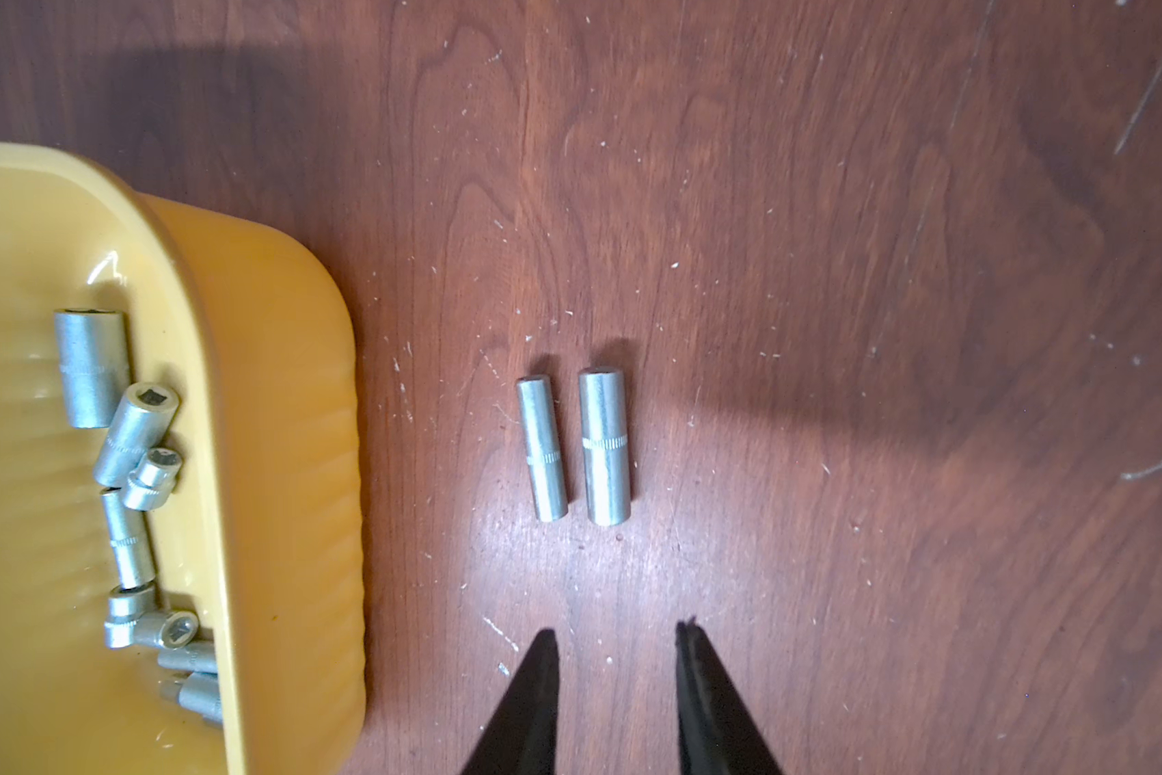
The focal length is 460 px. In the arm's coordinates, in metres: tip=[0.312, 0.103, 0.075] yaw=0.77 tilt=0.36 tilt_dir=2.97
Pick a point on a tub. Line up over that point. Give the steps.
Tub: pixel (274, 418)
Spot straight below the gripper: (672, 522)
Error right in the picture ≈ -0.117 m
Error up in the picture ≈ 0.036 m
Picture right, in the arm's axes = (cos(yaw), sin(yaw)) = (cos(0.77), sin(0.77)) = (0.718, 0.696)
Picture up, in the arm's axes = (-sin(yaw), cos(yaw)) = (-0.696, 0.718)
Move = error right * picture right + error up * picture up = -0.117 * (0.718, 0.696) + 0.036 * (-0.696, 0.718) = (-0.109, -0.056) m
Target = tip + move = (0.312, 0.103) + (-0.109, -0.056) = (0.203, 0.047) m
Length of the move = sqrt((-0.109)^2 + (-0.056)^2) = 0.123 m
Lined up already (within 0.02 m)? 0.123 >= 0.02, so no
